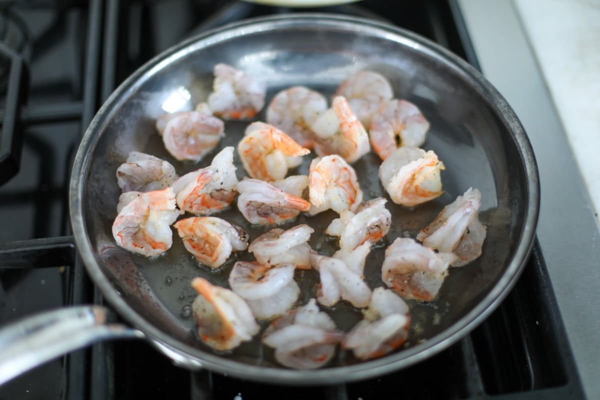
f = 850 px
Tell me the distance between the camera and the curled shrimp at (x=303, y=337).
49.3 cm
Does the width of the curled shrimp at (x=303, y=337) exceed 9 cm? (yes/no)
No
